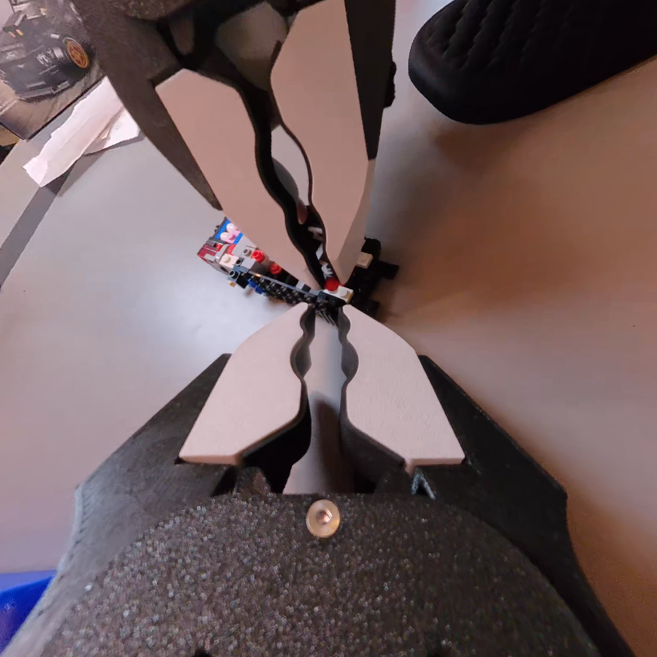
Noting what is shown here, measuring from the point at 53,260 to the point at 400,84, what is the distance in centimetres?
35.5

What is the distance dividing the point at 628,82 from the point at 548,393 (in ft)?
0.64

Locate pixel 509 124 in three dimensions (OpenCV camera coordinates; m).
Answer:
(0.116, -0.130, 0.176)

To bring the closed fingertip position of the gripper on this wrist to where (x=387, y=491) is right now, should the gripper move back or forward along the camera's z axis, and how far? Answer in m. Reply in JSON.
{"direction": "back", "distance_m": 0.087}

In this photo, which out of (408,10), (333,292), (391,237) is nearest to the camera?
(333,292)

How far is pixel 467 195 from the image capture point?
0.17m

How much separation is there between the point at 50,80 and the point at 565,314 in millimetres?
658

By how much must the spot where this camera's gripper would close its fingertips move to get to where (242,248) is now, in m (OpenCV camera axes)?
(-0.054, -0.041, 0.031)

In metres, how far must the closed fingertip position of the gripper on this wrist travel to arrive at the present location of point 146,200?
0.24

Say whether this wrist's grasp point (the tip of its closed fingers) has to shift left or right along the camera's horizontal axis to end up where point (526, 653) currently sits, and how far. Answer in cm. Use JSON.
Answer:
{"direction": "right", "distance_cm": 2.7}

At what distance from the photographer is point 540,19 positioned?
0.17m

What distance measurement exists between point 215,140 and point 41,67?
52.9 cm

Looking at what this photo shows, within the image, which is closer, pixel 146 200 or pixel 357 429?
pixel 357 429

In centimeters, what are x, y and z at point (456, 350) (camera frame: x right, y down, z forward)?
(6.3, 1.1, 13.7)

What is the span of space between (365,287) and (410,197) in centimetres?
7.4

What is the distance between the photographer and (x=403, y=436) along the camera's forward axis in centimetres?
6.8

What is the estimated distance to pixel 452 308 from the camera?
14.5 centimetres

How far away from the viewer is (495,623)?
3.8 centimetres

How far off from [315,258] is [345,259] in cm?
1.6

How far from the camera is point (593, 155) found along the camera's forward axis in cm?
15.2

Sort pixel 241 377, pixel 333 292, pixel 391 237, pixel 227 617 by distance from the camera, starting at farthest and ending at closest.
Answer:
pixel 391 237 > pixel 333 292 > pixel 241 377 > pixel 227 617

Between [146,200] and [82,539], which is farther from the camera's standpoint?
[146,200]

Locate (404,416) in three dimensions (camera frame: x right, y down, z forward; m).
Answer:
(0.020, 0.023, 0.073)

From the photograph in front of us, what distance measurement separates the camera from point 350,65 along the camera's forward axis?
83mm

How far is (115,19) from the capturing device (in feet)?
0.27

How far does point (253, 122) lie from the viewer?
9.4cm

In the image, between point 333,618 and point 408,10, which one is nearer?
point 333,618
